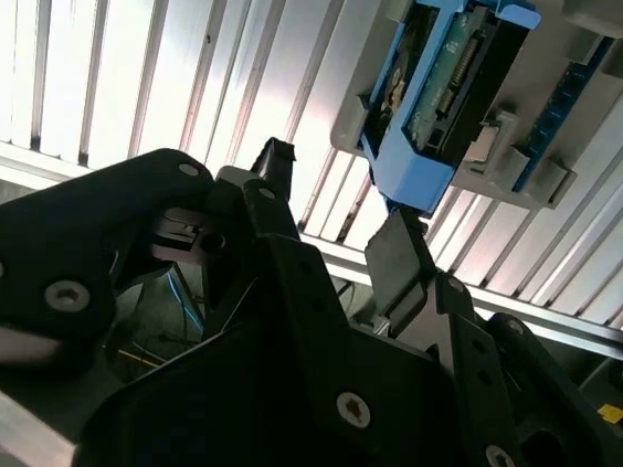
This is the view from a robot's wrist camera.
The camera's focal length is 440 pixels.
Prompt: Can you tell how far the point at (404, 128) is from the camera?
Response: 24 centimetres

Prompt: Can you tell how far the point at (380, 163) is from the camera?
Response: 26 centimetres

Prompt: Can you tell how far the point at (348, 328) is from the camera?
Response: 8 centimetres

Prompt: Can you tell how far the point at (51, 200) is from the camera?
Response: 8 centimetres

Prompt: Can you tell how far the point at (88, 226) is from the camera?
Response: 8 centimetres

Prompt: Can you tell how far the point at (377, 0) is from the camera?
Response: 31 centimetres

